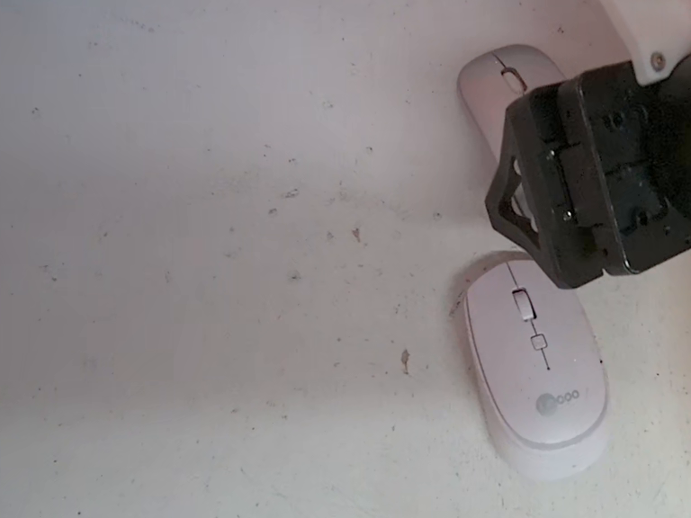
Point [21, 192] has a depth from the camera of 13 inches.
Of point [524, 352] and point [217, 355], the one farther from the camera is point [217, 355].
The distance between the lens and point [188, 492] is 11 inches.
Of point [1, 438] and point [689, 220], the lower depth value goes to point [689, 220].
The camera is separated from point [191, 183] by 13 inches.
